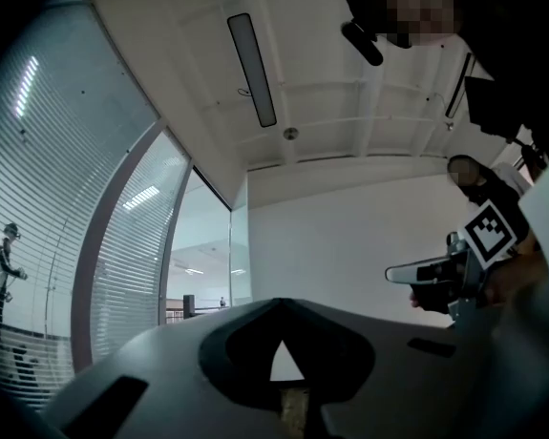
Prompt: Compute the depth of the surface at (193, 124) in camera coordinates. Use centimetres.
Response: Around 130 centimetres.

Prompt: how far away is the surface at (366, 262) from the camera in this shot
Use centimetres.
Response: I'd estimate 160 centimetres.

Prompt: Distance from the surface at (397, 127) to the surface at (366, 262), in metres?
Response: Approximately 2.81 metres.

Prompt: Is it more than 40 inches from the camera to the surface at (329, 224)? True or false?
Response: True.

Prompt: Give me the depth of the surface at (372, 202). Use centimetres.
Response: I'd estimate 194 centimetres.

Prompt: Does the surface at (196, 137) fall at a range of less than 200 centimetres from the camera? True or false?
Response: True.

